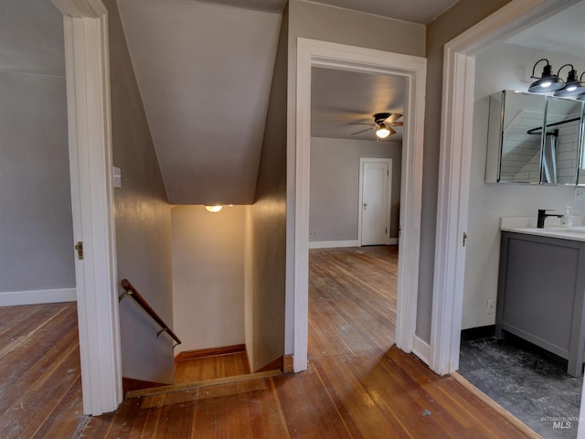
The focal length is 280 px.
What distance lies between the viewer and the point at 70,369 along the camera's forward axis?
6.14 feet

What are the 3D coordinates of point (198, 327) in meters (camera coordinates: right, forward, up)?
(-1.51, 4.54, -1.75)

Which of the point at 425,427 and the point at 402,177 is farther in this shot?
the point at 402,177

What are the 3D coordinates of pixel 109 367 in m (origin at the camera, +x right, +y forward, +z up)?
(-0.94, 1.45, -0.76)

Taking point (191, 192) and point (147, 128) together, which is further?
point (191, 192)

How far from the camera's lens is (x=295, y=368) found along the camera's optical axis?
1.83 m

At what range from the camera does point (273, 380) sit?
175 cm

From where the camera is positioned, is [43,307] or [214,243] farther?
[214,243]

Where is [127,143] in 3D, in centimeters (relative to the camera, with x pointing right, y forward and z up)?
(-101, 172, 47)

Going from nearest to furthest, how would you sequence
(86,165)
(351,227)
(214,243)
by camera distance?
(86,165), (214,243), (351,227)

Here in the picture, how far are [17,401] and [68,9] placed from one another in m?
2.03

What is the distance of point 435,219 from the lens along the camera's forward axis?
1.83 meters

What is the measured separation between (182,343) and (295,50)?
14.5 ft

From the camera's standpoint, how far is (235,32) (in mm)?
1826

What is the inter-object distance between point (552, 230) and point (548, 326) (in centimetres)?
74

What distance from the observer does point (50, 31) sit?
78.0 inches

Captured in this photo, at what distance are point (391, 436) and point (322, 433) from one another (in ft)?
1.08

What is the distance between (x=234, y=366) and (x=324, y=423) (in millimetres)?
3468

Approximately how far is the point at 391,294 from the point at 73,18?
11.4ft

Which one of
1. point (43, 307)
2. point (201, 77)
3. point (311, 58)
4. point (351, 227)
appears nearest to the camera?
point (311, 58)

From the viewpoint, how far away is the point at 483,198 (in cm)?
224

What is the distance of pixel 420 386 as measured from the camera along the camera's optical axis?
1.70 meters

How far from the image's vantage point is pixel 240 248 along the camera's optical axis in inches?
184
